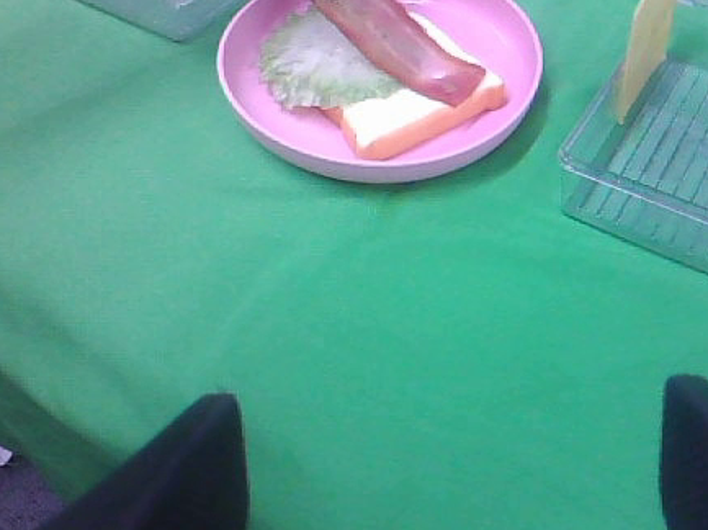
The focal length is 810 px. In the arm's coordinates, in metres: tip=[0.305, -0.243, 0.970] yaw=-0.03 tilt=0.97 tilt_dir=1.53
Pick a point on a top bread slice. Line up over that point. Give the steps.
Top bread slice: pixel (381, 128)
Where the gripper would land: below the picture
Offset right in the picture ≈ -0.022 m
Offset up in the picture ≈ 0.282 m
Picture right, in the arm's axes = (cos(yaw), sin(yaw)) = (cos(-0.03), sin(-0.03)) = (1.000, -0.030)
Picture up, in the arm's axes = (-sin(yaw), cos(yaw)) = (0.030, 1.000)
Move = offset right · picture right + offset up · picture up = -0.022 · (1.000, -0.030) + 0.282 · (0.030, 1.000) = (-0.014, 0.283) m
New position = tip + move = (0.305, -0.243) + (-0.014, 0.283) = (0.291, 0.040) m
Distance to move = √((-0.014)² + 0.283²) = 0.283 m
Lined up already (within 0.02 m)? 0.283 ≥ 0.02, so no
